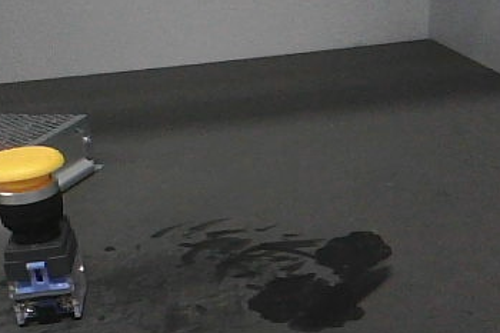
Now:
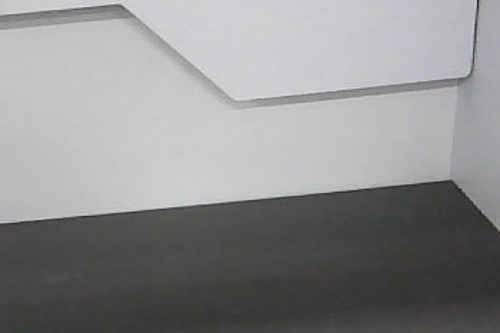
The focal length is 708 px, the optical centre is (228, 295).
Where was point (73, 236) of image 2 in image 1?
[57, 86]
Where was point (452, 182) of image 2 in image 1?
[430, 39]
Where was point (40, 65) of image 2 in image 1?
out of view
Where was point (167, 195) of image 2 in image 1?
[150, 54]
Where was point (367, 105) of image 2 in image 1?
out of view
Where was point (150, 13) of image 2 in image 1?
out of view
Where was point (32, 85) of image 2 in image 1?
out of view
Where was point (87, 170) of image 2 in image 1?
[71, 26]
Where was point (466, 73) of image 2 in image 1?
out of view
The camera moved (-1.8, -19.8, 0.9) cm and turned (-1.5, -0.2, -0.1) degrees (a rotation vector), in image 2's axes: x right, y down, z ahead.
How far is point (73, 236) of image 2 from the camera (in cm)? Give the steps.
In image 1: (57, 86)
Lens distortion: small
Corrected for the turn = (57, 86) rotated by (1.5, 0.2, 0.1) degrees = (59, 66)
Parallax in y = 66 - 236 = -170 px
Pixels from centre = 66 - 295 = -229 px
Depth = (focal length · move down - pixels from centre · move ahead) / parallax = (708 · (-19.8) - (-229) · 0.9) / (-170) = (-14018.4 - (-206.1)) / (-170) = -13812.3 / (-170) = 81.2 cm
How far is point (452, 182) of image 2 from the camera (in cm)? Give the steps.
In image 1: (430, 39)
Lens distortion: small
Corrected for the turn = (430, 39) rotated by (1.5, 0.2, 0.1) degrees = (435, 18)
Parallax in y = 18 - 182 = -164 px
Pixels from centre = 18 - 295 = -277 px
Depth = (focal length · move down - pixels from centre · move ahead) / parallax = (708 · (-19.8) - (-277) · 0.9) / (-164) = (-14018.4 - (-249.3)) / (-164) = -13769.1 / (-164) = 84.0 cm
